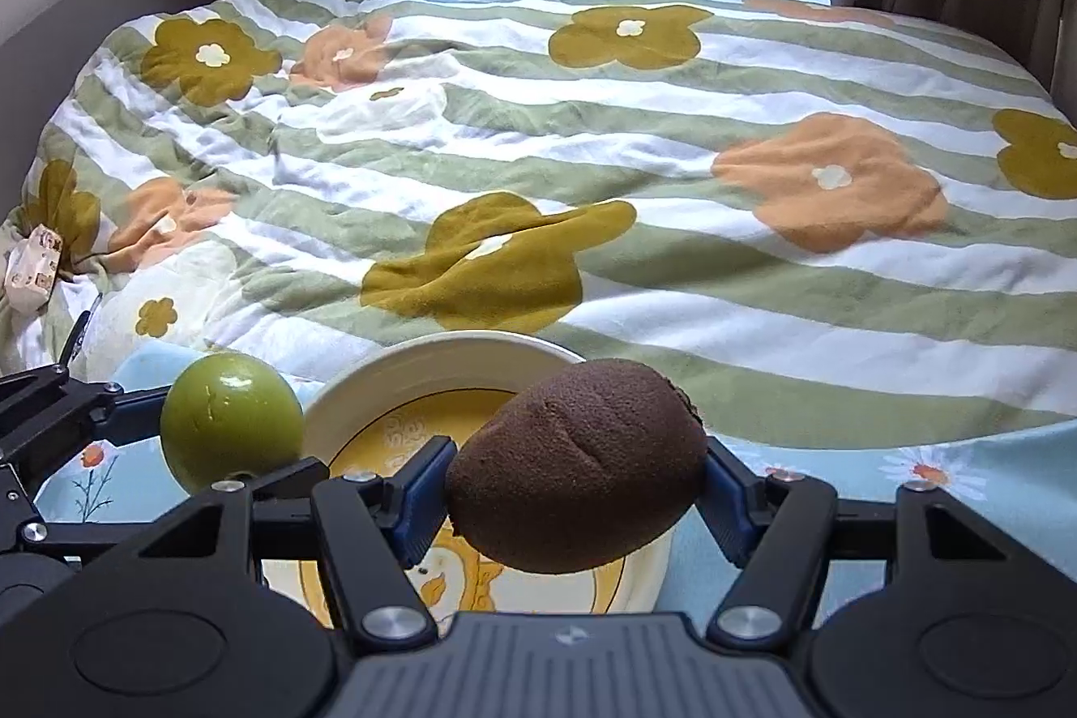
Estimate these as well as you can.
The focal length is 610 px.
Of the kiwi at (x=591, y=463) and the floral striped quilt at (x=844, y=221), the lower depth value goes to the kiwi.
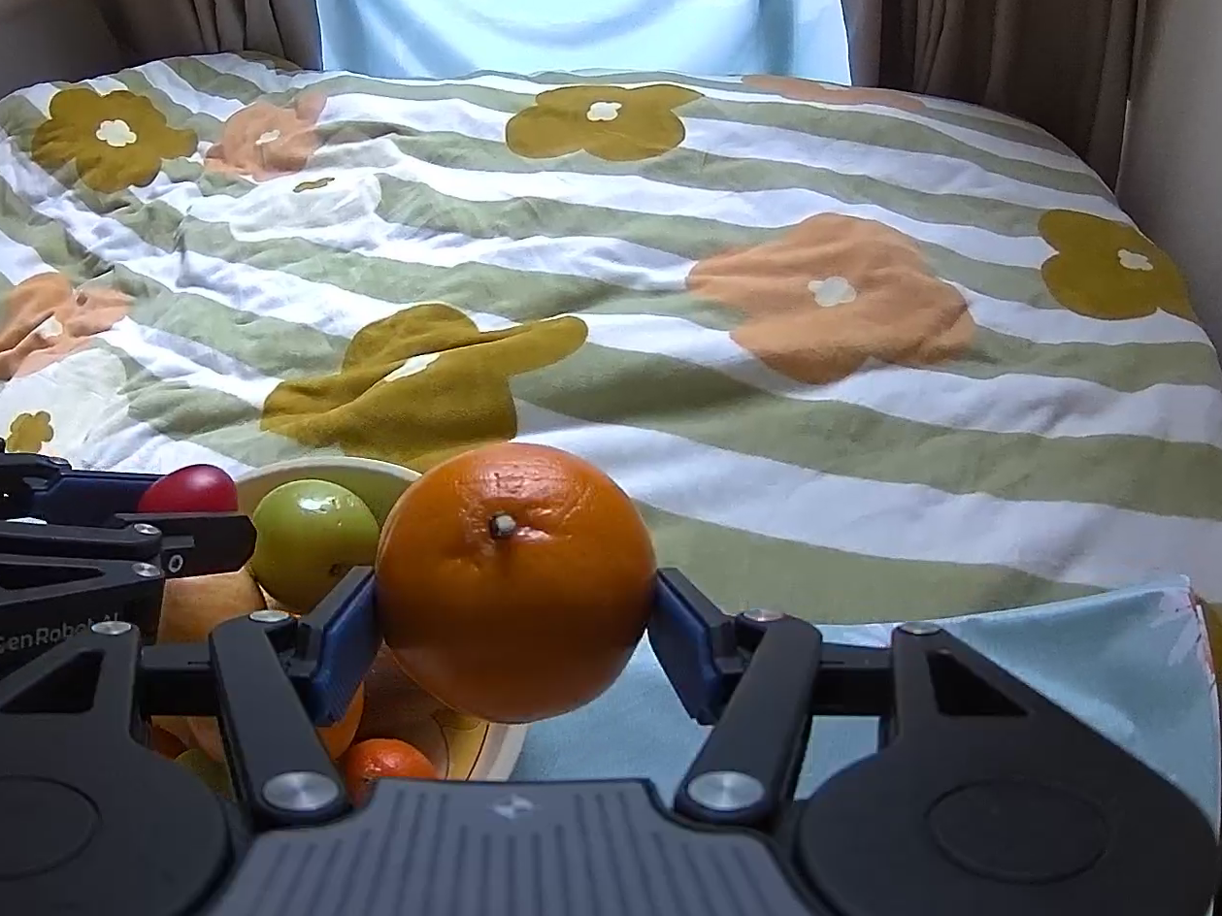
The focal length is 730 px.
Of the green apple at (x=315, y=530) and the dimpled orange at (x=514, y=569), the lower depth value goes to the dimpled orange.
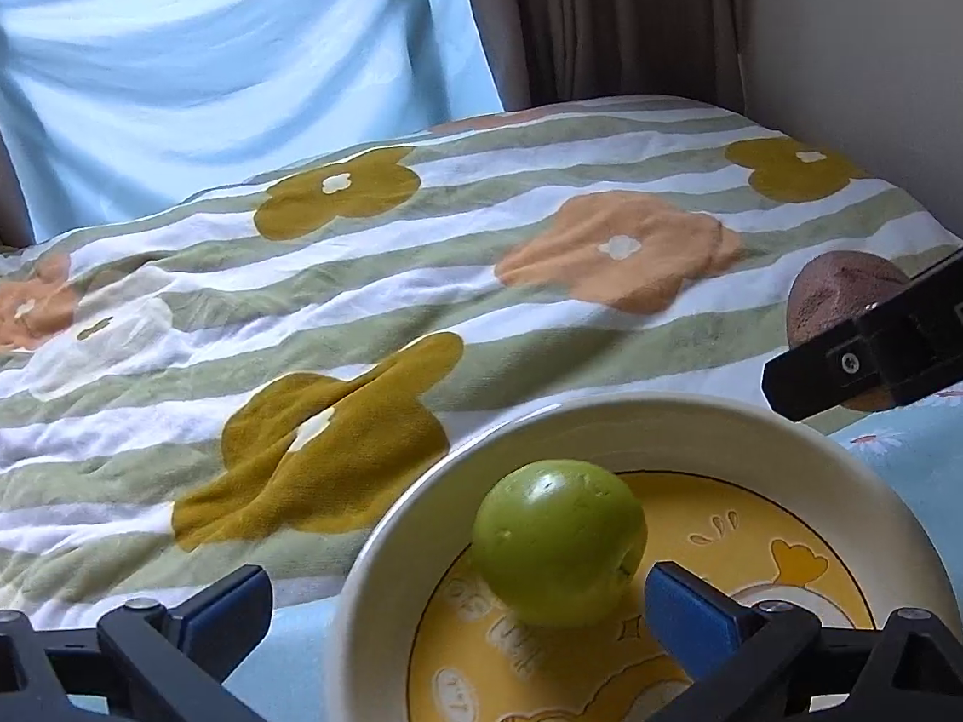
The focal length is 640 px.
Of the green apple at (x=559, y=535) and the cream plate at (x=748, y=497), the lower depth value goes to the green apple.
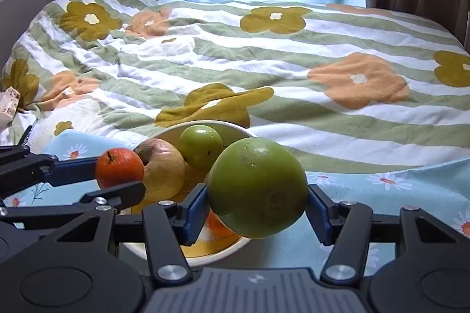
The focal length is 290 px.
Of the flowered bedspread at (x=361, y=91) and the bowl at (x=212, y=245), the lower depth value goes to the bowl.
